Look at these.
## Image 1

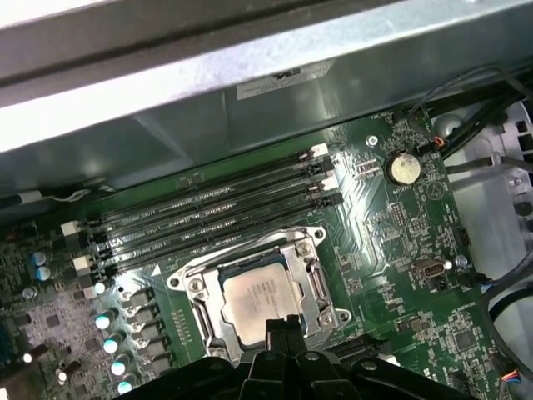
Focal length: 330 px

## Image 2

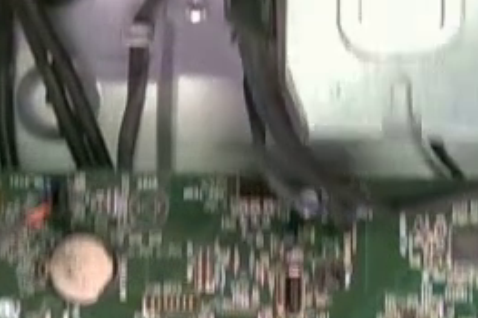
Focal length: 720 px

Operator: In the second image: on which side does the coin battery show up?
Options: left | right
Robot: left
